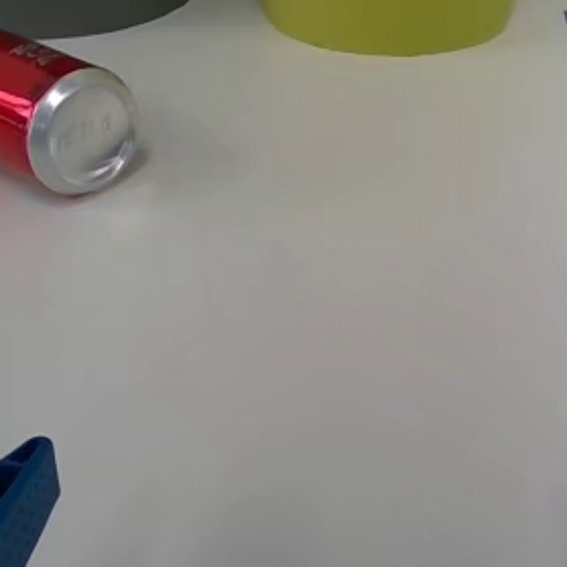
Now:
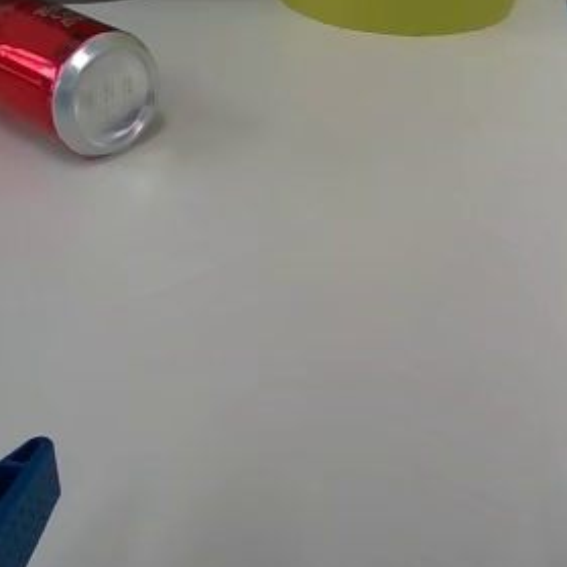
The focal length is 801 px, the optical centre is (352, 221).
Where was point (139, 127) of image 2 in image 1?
[120, 163]
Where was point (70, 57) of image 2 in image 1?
[44, 96]
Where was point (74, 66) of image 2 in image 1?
[49, 104]
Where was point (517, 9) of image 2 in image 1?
[512, 22]
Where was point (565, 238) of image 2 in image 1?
[561, 261]
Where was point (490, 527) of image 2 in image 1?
out of view
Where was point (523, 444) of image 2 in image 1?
[514, 486]
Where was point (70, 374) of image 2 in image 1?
[41, 426]
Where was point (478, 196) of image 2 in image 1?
[470, 220]
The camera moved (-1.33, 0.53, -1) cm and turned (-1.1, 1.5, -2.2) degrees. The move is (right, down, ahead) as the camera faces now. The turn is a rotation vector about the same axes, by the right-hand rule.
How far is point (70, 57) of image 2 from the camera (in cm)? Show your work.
Match in image 1: (44, 96)
Lens distortion: small
Corrected for the turn = (44, 96) rotated by (1.1, -1.5, 2.2) degrees = (24, 66)
Shift in x = 24 - 70 = -46 px
Pixels from centre = 24 - 352 = -328 px
Depth = (focal length * move right - pixels from centre * move ahead) / shift = (801 * (-1.33) - (-328) * (-1)) / (-46) = (-1065.33 - 328) / (-46) = -1393.33 / (-46) = 30.3 cm
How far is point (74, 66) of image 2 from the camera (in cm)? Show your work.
Match in image 1: (49, 104)
Lens distortion: small
Corrected for the turn = (49, 104) rotated by (1.1, -1.5, 2.2) degrees = (29, 75)
Shift in x = 29 - 74 = -45 px
Pixels from centre = 29 - 352 = -323 px
Depth = (focal length * move right - pixels from centre * move ahead) / shift = (801 * (-1.33) - (-323) * (-1)) / (-45) = (-1065.33 - 323) / (-45) = -1388.33 / (-45) = 30.9 cm
